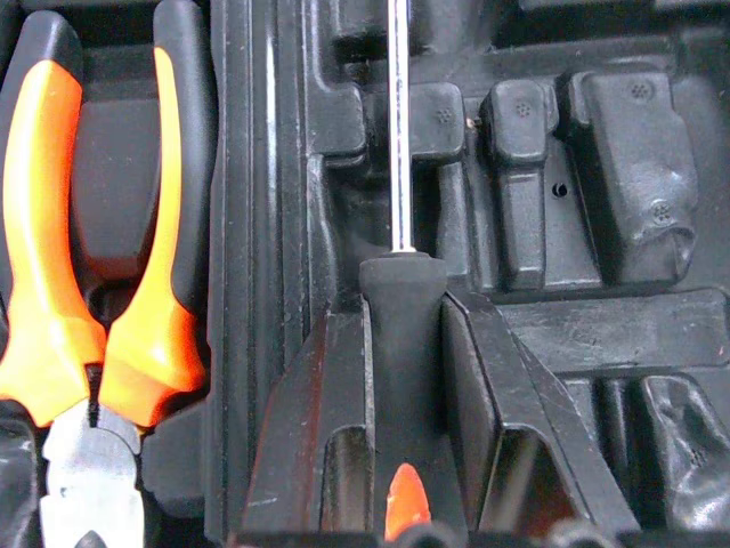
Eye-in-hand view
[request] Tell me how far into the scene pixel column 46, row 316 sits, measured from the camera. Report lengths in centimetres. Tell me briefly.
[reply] Around 9.4 cm.
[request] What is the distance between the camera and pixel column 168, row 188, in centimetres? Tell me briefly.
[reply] The depth is 9.9 cm.
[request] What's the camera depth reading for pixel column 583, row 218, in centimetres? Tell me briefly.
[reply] Somewhere near 10.6 cm.
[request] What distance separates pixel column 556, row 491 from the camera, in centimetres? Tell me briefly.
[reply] I'd say 5.5 cm.
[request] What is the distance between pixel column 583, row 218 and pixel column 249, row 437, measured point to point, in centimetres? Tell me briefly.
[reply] About 8.8 cm apart.
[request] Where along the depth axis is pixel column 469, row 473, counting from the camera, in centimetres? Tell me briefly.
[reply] 7.1 cm.
